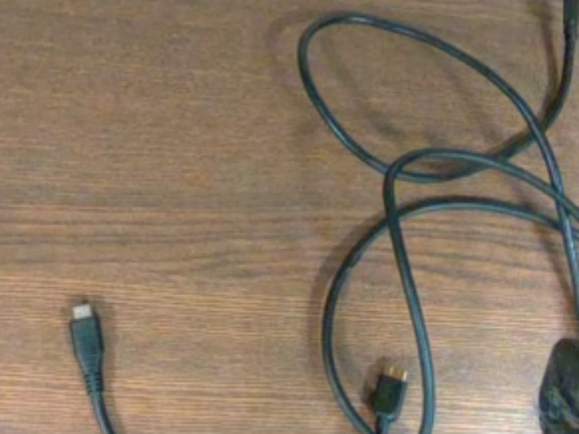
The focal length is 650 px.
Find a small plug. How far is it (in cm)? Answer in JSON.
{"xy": [392, 379], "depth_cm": 35.0}
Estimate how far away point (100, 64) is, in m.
0.378
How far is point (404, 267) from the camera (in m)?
0.342
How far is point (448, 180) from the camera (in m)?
0.382
